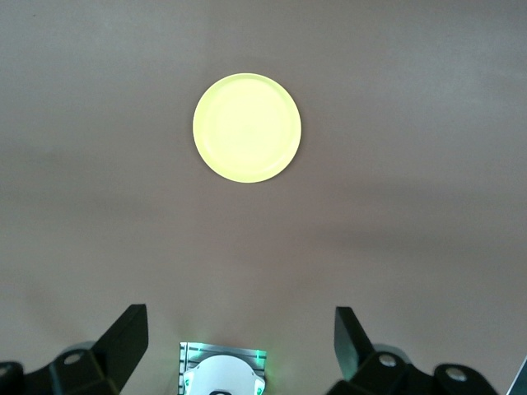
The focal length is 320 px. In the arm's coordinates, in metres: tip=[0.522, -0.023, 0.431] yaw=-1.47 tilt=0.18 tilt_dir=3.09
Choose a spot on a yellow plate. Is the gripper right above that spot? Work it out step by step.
Yellow plate: at (248, 127)
Going straight down, the gripper lands at: (263, 162)
Gap right in the image ~ -0.026 m
Gap up in the image ~ 0.063 m
Image right, in the arm's axes = (cos(yaw), sin(yaw)) = (cos(-1.47), sin(-1.47)) = (0.101, -0.995)
Image up, in the arm's axes = (-sin(yaw), cos(yaw)) = (0.995, 0.101)
Move = gap right * image right + gap up * image up = -0.026 * (0.101, -0.995) + 0.063 * (0.995, 0.101) = (0.060, 0.032) m
Goal = tip + move = (0.522, -0.023) + (0.060, 0.032) = (0.582, 0.009) m
Distance to move = sqrt(0.060**2 + 0.032**2) = 0.068 m
Lined up (within 0.02 m)? 0.068 >= 0.02, so no
